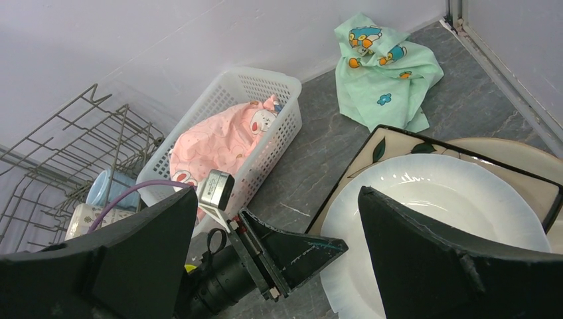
fingertips past the thin white scratch at (282, 204) after moving the gripper 8 centimeters forward?
=> No
If the gripper travels 4 centimeters the way it's pointing, do its fingertips pass the point level with the white plate at (448, 189)?
=> No
Horizontally speaking, does the white plate at (448, 189) need to move left or right to be in the middle of the image?
=> Left
Determine if the thin white scratch at (282, 204) sits right or left of the white plate at (448, 189) in the picture.
=> Left
